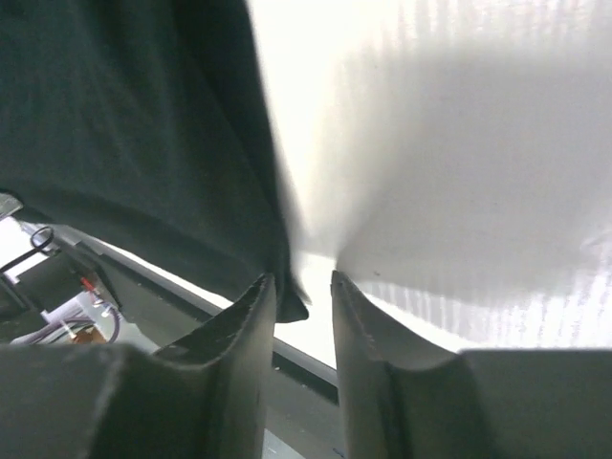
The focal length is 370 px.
Input: From this vantage point, how far off is the black cloth at 124,124? Use meters. Just the number. It may not be in the frame, in which case answer 'N/A'.
Output: 0.167
